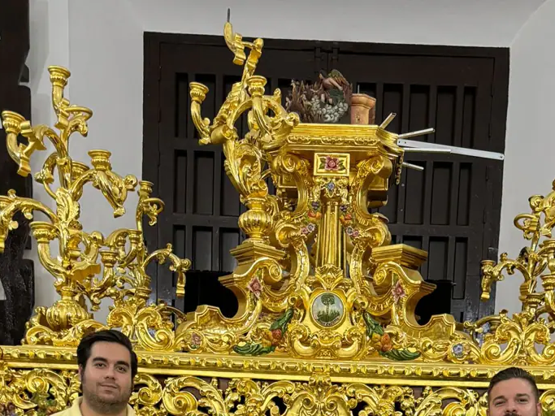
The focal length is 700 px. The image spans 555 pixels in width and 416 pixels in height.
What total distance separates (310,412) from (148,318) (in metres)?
0.62

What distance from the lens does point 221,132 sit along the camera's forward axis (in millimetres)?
2552

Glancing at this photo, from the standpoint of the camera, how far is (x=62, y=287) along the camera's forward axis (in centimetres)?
239

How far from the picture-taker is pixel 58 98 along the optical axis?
242cm

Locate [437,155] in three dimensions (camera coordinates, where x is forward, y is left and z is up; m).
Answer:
(4.38, -1.02, 0.33)

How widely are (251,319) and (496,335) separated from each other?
0.82 meters

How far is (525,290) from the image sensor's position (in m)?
2.62

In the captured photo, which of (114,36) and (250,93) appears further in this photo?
(114,36)

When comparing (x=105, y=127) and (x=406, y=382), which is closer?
(x=406, y=382)

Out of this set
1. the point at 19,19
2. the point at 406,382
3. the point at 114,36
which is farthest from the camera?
the point at 114,36

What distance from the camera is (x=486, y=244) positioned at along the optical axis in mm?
4359

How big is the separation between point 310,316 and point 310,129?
0.63 metres

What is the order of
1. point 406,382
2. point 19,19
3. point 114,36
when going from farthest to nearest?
point 114,36, point 19,19, point 406,382

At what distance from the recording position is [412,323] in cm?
237

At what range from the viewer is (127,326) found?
2.35 metres

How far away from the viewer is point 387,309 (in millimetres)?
2367

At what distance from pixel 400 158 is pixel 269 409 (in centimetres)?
103

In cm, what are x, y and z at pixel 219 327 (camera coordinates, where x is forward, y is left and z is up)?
(235, 19, -40)

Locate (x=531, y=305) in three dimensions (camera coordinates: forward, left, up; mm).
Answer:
(2635, -977, -375)

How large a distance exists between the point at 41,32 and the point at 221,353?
96.4 inches

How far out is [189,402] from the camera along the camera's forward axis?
225 centimetres

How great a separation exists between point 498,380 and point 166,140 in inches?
118
